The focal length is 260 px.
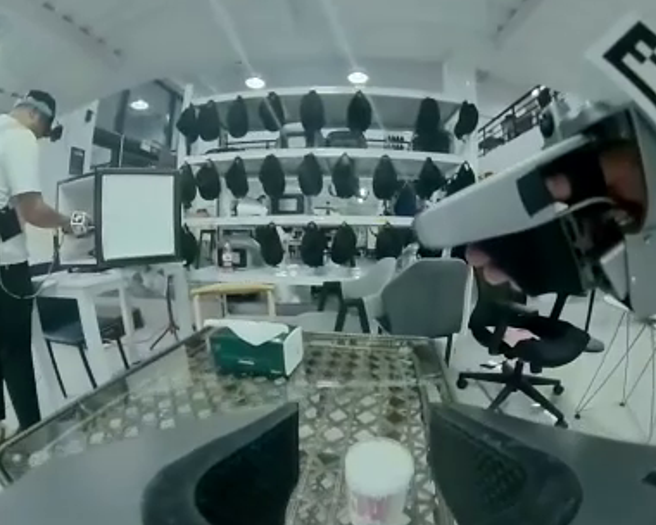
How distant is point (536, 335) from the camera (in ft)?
3.489

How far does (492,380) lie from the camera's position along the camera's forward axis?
47.99 inches

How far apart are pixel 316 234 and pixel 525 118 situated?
18.658 ft

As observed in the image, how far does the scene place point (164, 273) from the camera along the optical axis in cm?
141.4

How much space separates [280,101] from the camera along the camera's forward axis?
1.550 m

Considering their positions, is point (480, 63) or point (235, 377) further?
point (480, 63)

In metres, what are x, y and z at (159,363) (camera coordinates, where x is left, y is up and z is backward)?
(0.375, -0.213, -0.509)

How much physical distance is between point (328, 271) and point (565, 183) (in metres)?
1.636

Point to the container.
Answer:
(378, 486)

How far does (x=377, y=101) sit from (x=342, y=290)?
50.27 inches

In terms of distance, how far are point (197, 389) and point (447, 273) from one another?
40.81 inches

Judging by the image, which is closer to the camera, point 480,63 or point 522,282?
point 522,282

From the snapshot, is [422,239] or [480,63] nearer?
[422,239]

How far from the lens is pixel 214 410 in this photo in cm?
37.6

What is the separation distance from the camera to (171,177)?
1.189m

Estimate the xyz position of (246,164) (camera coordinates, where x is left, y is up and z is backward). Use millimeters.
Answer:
(546, 642, -1672)

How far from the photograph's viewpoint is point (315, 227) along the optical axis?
1596mm

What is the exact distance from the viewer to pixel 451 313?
1.163 meters
